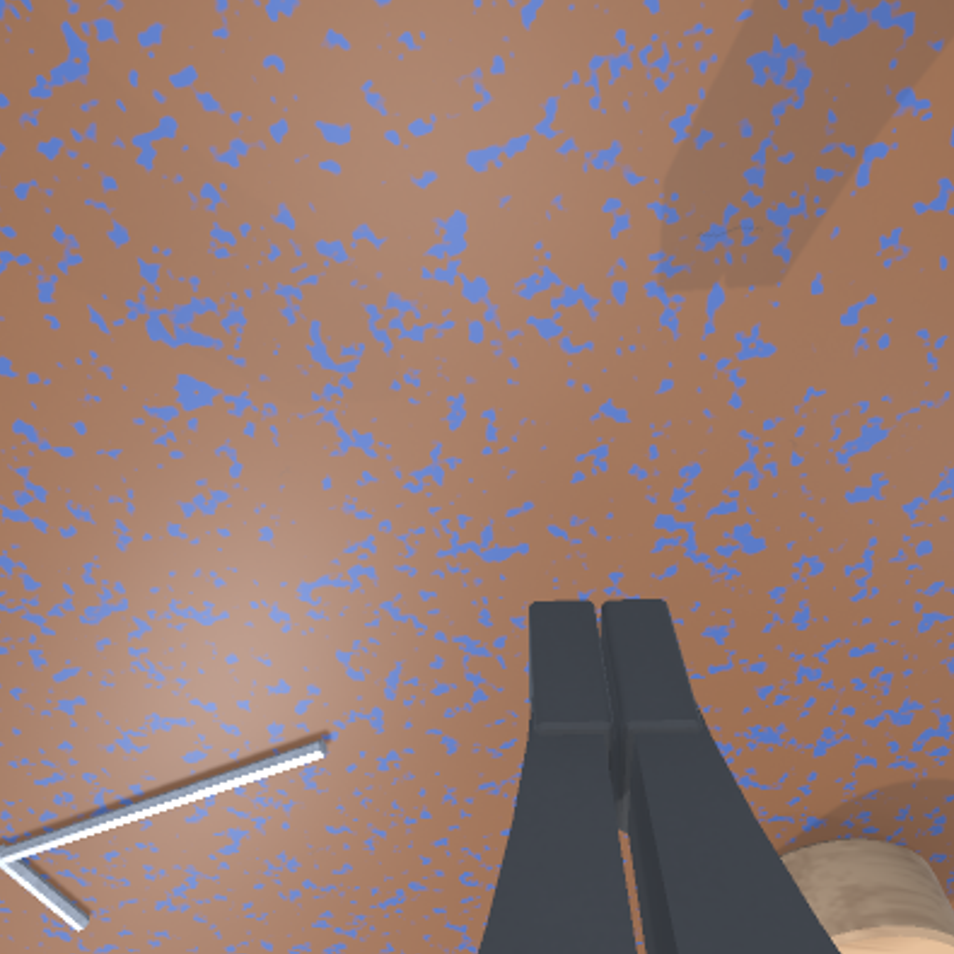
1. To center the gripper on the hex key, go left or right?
left
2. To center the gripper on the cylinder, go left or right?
right
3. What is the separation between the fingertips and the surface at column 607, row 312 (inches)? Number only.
1.9
